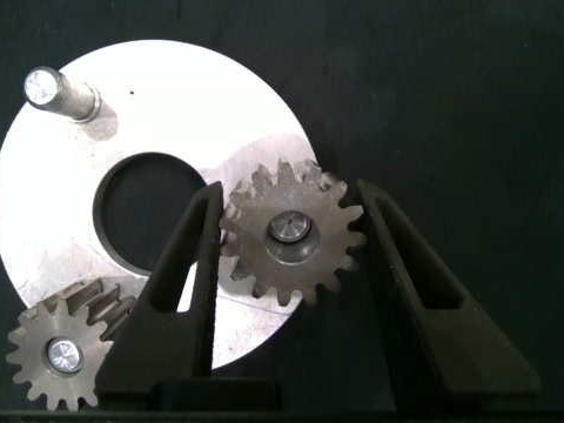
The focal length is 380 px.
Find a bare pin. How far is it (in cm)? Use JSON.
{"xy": [58, 91], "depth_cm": 13.2}
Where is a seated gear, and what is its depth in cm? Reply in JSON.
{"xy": [64, 351], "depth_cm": 13.7}
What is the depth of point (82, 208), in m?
0.160
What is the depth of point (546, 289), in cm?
15.6
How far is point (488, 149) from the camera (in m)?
0.152
